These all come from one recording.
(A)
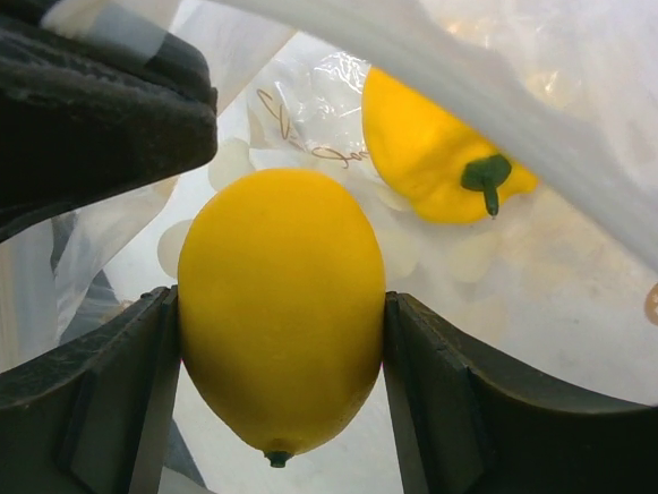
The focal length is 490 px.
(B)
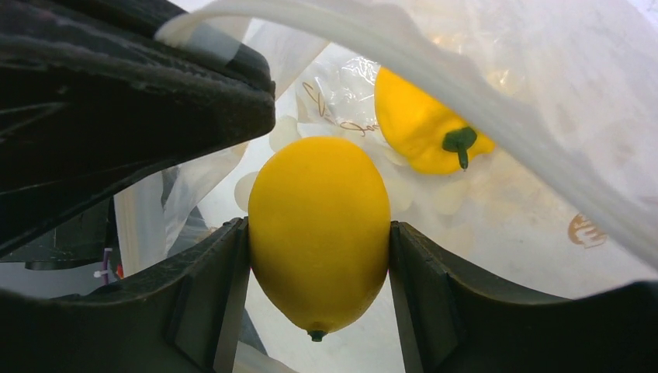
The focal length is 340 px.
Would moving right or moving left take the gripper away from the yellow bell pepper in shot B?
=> left
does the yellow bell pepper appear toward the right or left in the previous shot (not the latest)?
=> right
